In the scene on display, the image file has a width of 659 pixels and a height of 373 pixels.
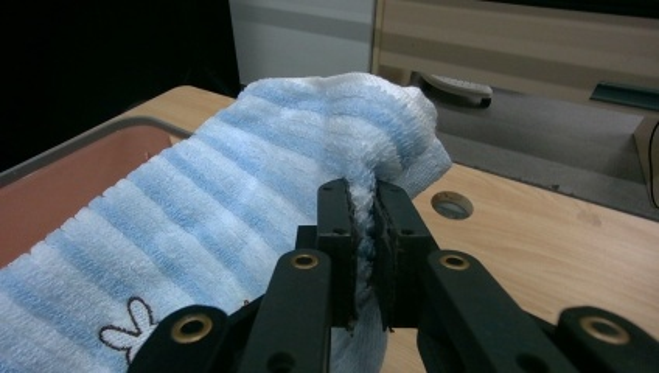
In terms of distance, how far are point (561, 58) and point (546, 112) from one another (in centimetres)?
71.9

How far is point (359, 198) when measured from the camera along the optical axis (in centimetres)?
10.7

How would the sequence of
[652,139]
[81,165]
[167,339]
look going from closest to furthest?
[167,339] → [81,165] → [652,139]

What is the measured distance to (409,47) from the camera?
1.337 m

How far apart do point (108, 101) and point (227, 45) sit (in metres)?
0.556

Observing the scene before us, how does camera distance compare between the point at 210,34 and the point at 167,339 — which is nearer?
the point at 167,339

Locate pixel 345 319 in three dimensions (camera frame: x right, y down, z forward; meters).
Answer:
(0.004, 0.031, 0.079)

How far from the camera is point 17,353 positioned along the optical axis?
0.084 metres

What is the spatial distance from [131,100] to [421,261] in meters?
1.723

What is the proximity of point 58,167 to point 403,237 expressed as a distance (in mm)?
401

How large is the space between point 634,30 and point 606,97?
8.05 inches

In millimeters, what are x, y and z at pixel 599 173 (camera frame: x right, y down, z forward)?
(1111, -53, 1377)

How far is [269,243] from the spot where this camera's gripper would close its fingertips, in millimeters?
36

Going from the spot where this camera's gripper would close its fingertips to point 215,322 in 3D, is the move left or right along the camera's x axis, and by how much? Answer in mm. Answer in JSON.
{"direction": "left", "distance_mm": 28}

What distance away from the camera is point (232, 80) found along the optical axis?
1526 millimetres

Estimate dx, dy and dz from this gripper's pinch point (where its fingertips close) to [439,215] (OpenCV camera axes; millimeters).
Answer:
(119, 27, 281)

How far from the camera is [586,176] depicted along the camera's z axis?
1.366 m

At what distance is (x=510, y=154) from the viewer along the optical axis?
4.839ft

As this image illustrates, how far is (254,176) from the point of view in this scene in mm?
156

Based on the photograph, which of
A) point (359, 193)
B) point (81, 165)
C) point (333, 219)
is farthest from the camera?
point (81, 165)

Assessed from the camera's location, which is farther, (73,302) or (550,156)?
(550,156)

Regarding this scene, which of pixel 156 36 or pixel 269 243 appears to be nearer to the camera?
pixel 269 243

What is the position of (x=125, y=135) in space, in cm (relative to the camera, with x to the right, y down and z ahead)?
(-23.9, -5.9, 39.4)

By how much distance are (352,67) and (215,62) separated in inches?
23.72

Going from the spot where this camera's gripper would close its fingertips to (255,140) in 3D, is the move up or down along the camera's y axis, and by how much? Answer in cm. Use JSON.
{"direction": "up", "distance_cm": 2.9}

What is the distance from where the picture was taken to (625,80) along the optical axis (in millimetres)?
1074

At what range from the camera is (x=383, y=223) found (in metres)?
0.090
